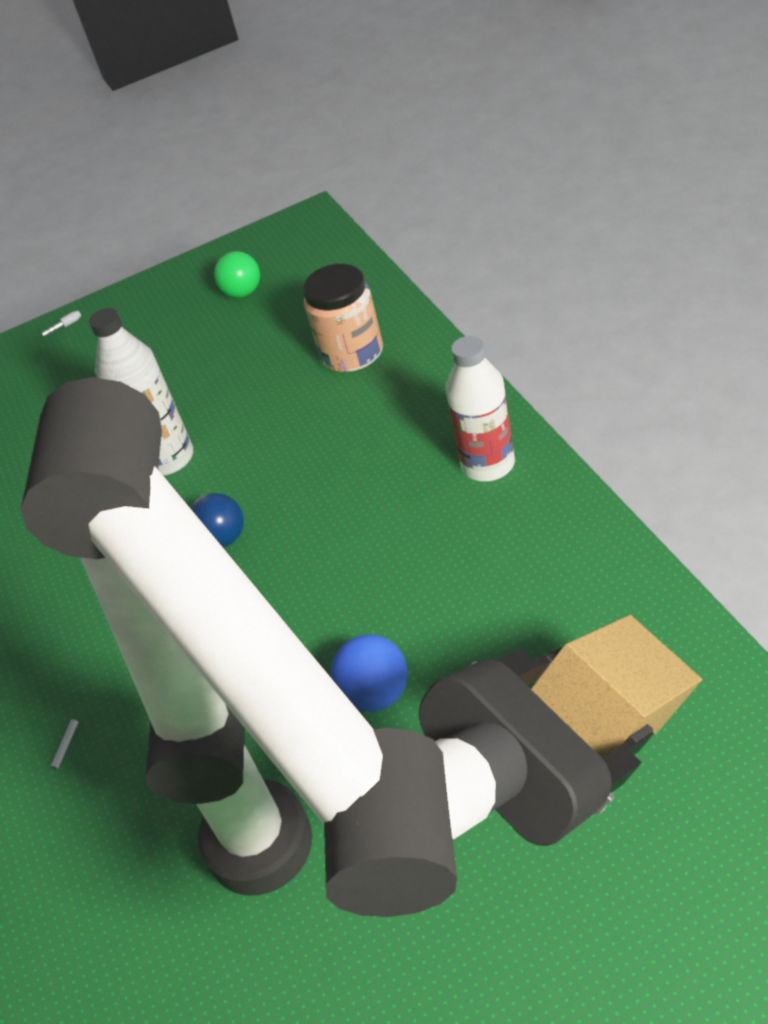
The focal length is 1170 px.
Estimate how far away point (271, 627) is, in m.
0.609
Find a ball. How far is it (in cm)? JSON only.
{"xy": [237, 274], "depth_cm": 143.8}
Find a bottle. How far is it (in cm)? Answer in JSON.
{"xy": [479, 412], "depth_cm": 111.7}
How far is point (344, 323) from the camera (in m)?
1.285
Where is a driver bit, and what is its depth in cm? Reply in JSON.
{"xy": [64, 744], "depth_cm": 105.7}
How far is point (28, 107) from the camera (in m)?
3.445
